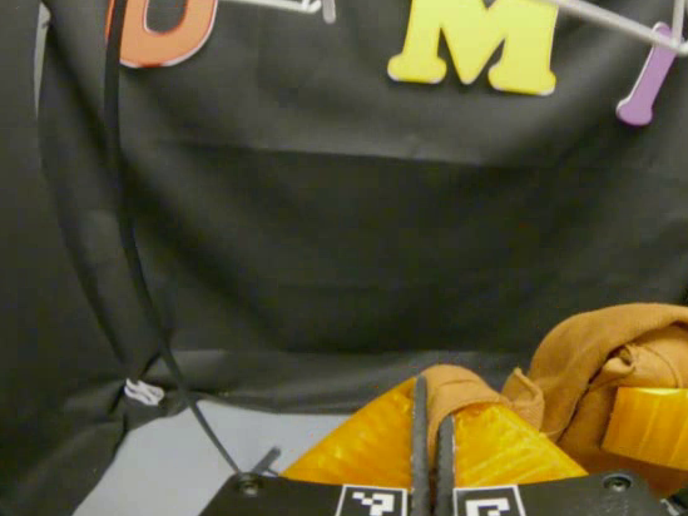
Distance of point (455, 183) from the lens?
Answer:
72.2 centimetres
What's the camera depth reading for point (288, 406)?
Answer:
110.5 centimetres
the depth at point (325, 154)?
Answer:
71.3 centimetres
Say the depth of point (188, 133).
Answer:
70.9 centimetres
Out of point (489, 178) and point (253, 248), which is closer in?
Answer:
point (489, 178)
Depth reading at point (603, 193)?
Answer:
71.0 centimetres
